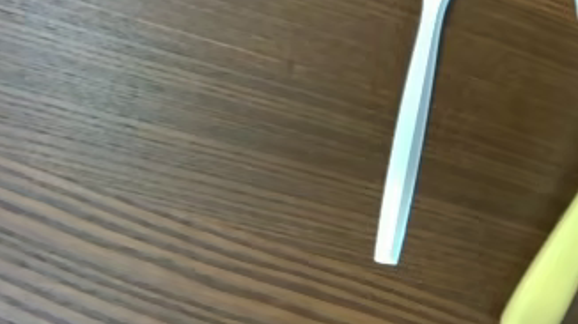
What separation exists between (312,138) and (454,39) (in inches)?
2.62

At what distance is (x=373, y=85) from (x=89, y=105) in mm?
103

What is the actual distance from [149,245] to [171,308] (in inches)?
0.97

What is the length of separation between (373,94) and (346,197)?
0.040 meters

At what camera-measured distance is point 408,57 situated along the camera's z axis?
0.216m

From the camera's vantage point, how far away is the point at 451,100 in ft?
0.708

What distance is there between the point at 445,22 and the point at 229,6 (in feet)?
0.267

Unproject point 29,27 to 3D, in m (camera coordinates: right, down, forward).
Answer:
(-0.091, -0.048, 0.218)

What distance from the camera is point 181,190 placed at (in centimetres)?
21.7

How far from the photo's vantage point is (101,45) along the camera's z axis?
0.217 meters

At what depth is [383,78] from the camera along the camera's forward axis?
0.709 ft

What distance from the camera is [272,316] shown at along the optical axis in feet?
0.709

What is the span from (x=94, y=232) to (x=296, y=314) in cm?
7.9

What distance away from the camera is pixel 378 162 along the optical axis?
0.216 metres

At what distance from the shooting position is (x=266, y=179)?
0.710ft

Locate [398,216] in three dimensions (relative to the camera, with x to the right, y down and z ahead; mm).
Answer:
(42, 21, 215)

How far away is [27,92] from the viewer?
217mm

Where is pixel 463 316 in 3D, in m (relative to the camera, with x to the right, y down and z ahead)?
(0.068, 0.060, 0.215)
